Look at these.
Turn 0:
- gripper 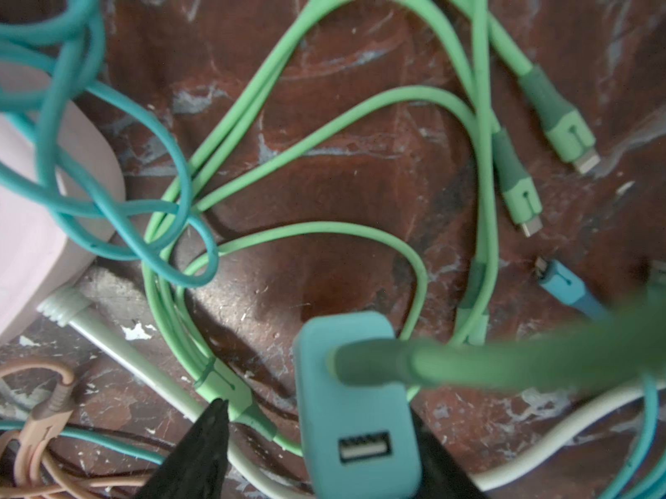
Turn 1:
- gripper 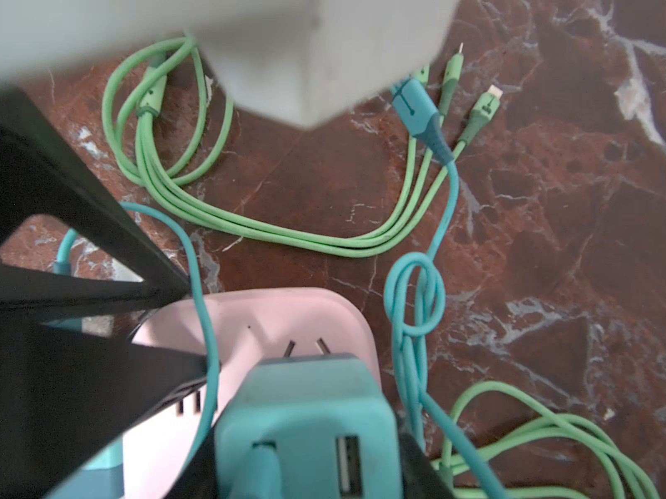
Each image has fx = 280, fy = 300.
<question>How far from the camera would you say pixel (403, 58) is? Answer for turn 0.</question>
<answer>0.091 m</answer>
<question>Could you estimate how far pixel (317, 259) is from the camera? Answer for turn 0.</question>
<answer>0.110 m</answer>
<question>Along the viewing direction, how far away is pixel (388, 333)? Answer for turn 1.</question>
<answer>0.146 m</answer>
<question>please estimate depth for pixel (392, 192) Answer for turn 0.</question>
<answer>0.104 m</answer>
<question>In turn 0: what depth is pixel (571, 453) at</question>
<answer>0.156 m</answer>
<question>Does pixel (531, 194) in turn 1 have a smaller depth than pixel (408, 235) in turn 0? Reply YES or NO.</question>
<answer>NO</answer>
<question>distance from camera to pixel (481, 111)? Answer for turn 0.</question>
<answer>0.091 m</answer>
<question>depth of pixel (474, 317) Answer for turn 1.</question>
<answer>0.155 m</answer>
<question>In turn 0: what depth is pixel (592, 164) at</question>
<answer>0.104 m</answer>
